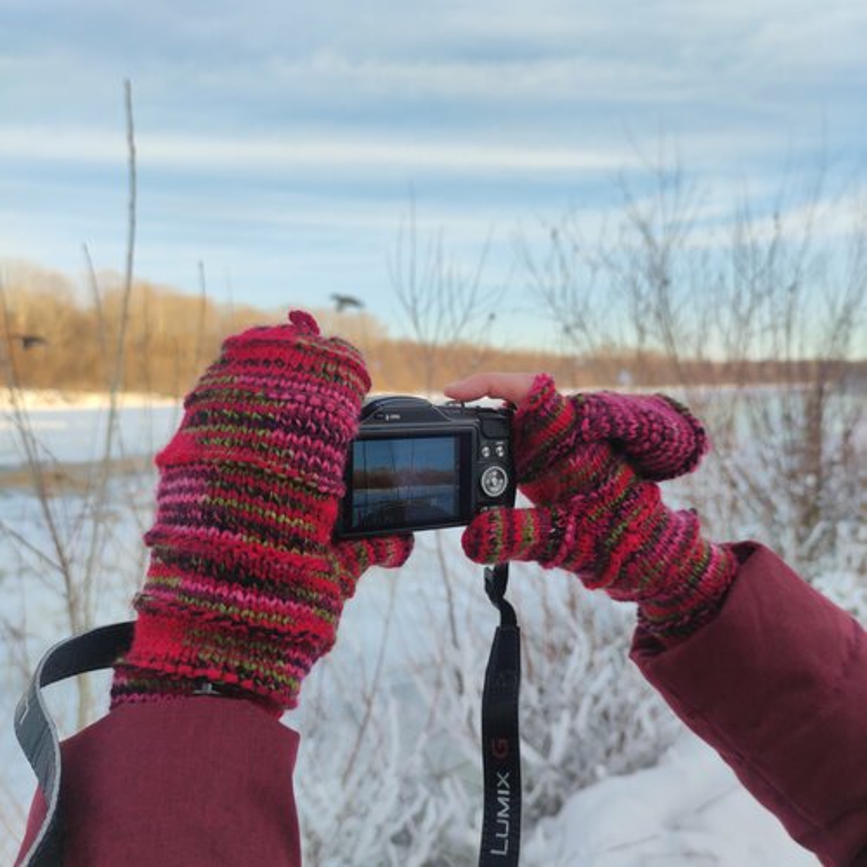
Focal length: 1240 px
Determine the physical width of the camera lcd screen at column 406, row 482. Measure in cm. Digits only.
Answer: 5.7
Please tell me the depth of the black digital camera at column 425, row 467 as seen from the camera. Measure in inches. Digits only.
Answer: 25.1
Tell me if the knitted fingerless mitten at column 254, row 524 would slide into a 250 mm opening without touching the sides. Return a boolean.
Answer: true
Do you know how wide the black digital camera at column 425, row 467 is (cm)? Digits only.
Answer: 8.8
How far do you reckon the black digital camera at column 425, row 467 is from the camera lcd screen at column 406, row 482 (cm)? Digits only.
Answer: 1.8
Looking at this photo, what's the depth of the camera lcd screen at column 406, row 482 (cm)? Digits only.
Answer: 62.5
